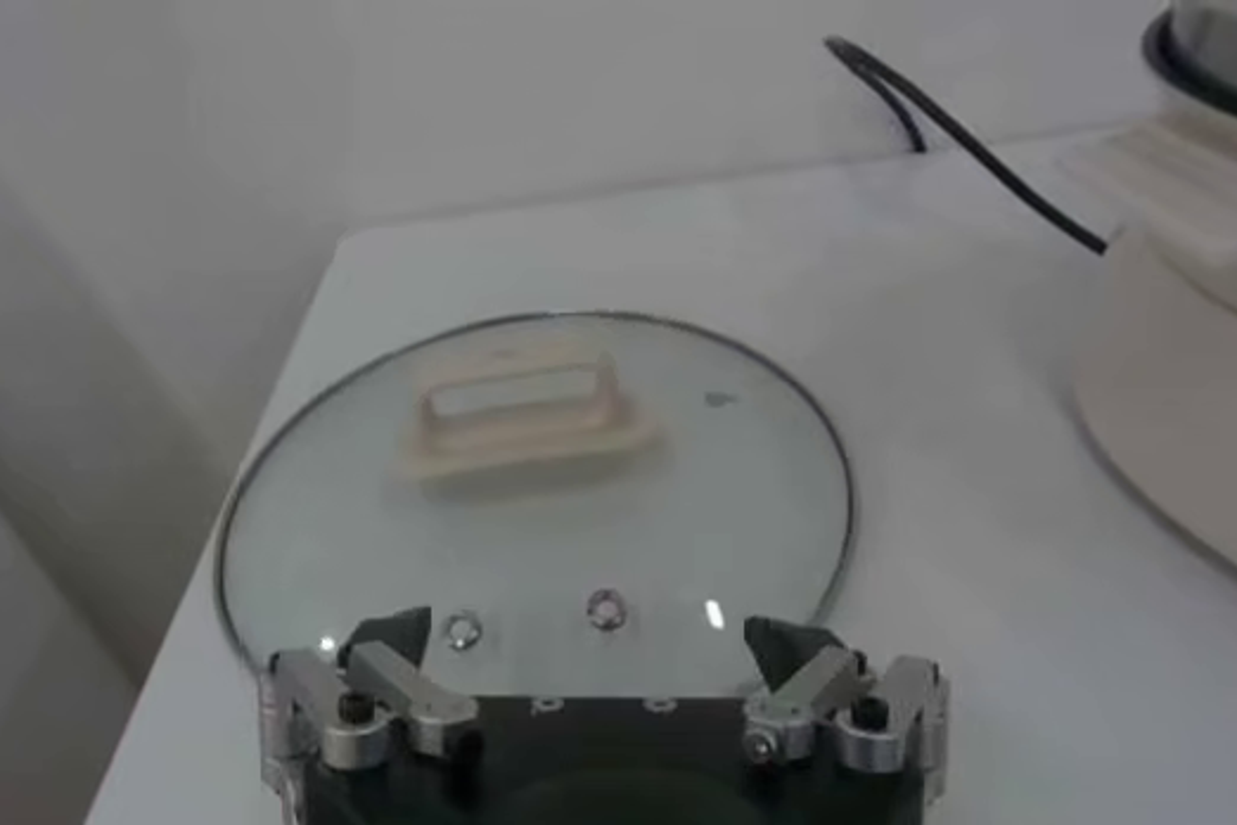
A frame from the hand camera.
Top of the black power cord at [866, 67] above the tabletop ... 10.0 centimeters
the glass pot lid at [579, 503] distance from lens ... 34.0 centimeters
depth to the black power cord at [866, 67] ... 46.7 centimeters
